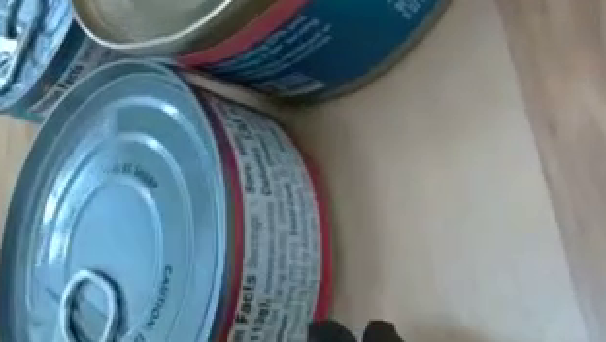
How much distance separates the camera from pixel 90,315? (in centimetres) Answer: 12.8 cm.
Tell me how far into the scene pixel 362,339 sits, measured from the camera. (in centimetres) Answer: 10.5 cm.
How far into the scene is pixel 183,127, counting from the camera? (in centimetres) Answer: 12.0 cm.
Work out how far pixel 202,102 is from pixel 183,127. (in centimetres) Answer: 0.6 cm.
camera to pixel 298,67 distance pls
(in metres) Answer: 0.117 m.
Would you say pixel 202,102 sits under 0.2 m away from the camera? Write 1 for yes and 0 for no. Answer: 1
